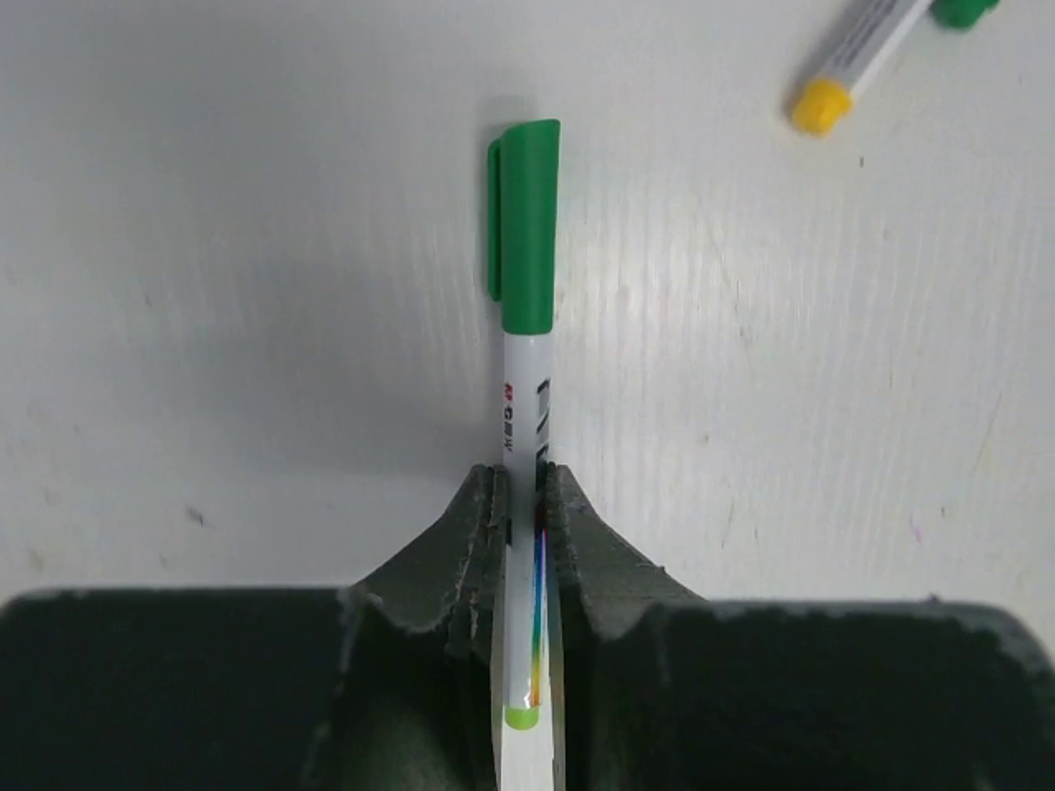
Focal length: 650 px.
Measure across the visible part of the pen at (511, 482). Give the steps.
Actual size ≈ 13.8 cm
Edge pixels: (504, 718), (524, 124)
Size in pixels = √((524 - 504)² + (718 - 124)²) = 594 px
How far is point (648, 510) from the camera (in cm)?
16.3
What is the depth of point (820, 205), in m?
0.150
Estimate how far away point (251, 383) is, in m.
0.139
